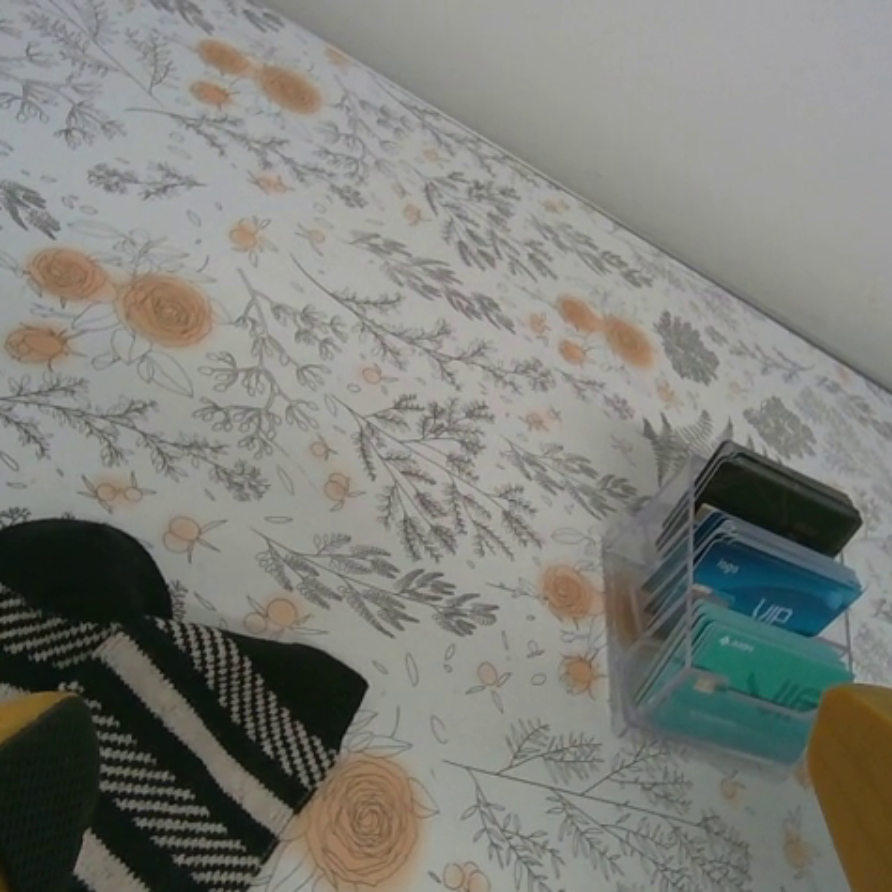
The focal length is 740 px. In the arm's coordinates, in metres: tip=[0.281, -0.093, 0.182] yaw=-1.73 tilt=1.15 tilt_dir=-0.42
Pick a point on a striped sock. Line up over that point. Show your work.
Striped sock: at (123, 678)
Spot straight below the gripper: (170, 876)
Error right in the image ≈ -0.026 m
Error up in the image ≈ 0.050 m
Image right, in the arm's axes = (cos(yaw), sin(yaw)) = (cos(-1.73), sin(-1.73)) = (-0.159, -0.987)
Image up, in the arm's axes = (-sin(yaw), cos(yaw)) = (0.987, -0.159)
Move = error right * image right + error up * image up = -0.026 * (-0.159, -0.987) + 0.050 * (0.987, -0.159) = (0.053, 0.018) m
Goal = tip + move = (0.281, -0.093) + (0.053, 0.018) = (0.334, -0.075) m
Length of the move = sqrt(0.053^2 + 0.018^2) = 0.056 m
Lined up already (within 0.02 m)? 0.056 >= 0.02, so no
